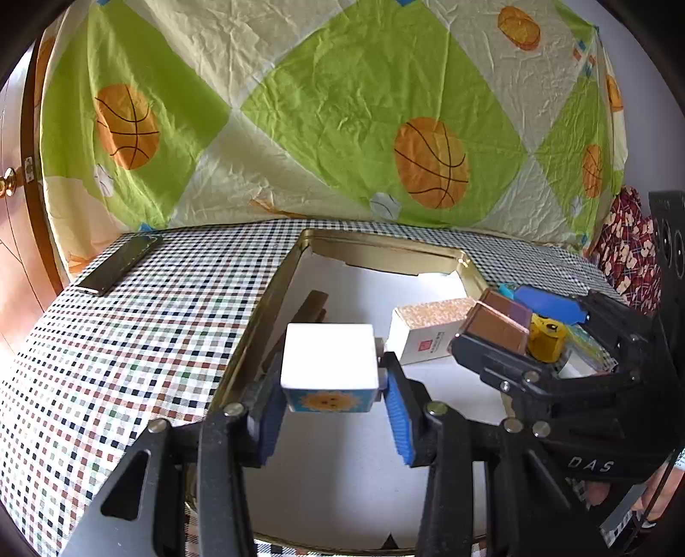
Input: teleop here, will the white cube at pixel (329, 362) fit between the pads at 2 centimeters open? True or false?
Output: false
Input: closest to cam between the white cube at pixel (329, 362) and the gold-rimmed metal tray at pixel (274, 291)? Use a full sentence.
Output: For the white cube at pixel (329, 362) versus the gold-rimmed metal tray at pixel (274, 291), closer to the camera is the white cube.
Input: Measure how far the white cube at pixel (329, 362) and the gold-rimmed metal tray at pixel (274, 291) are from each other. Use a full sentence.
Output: The actual distance between the white cube at pixel (329, 362) and the gold-rimmed metal tray at pixel (274, 291) is close to 13.0 centimeters.
